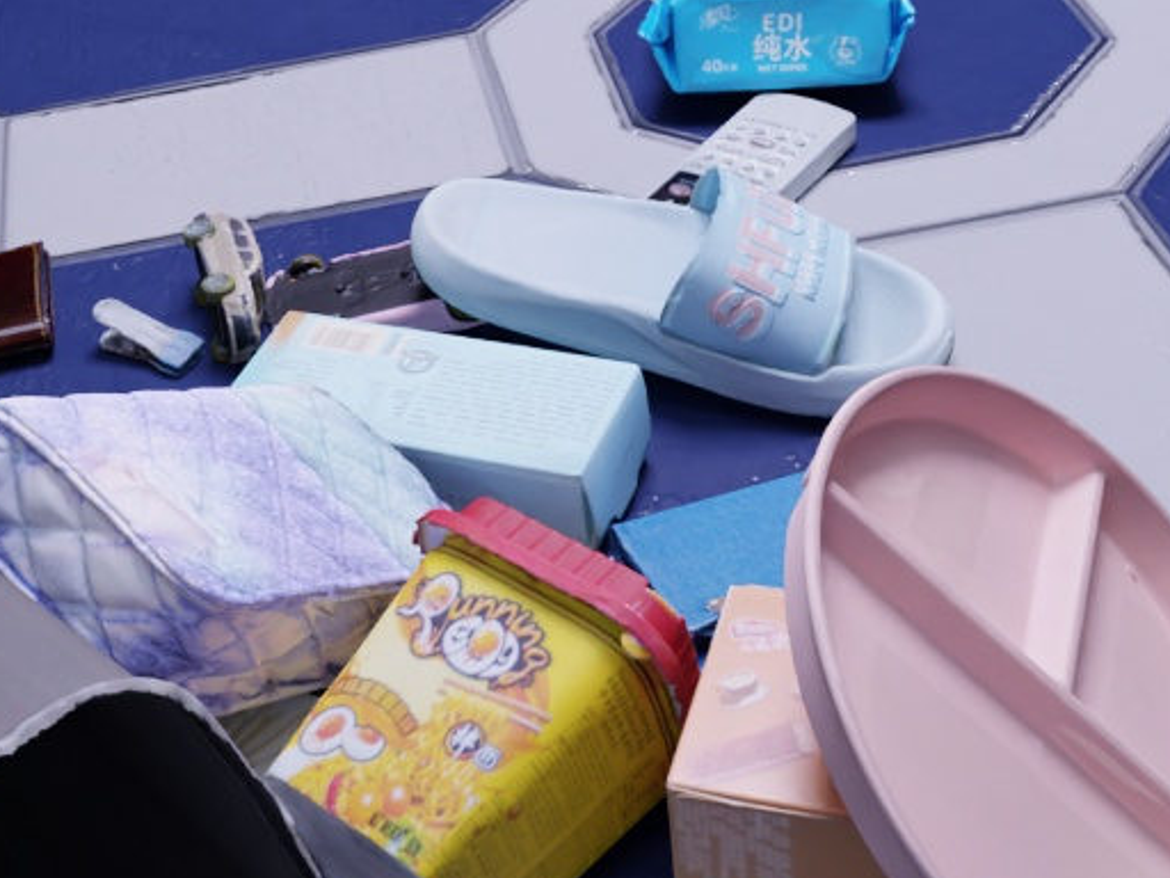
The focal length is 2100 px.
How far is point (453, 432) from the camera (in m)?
0.866
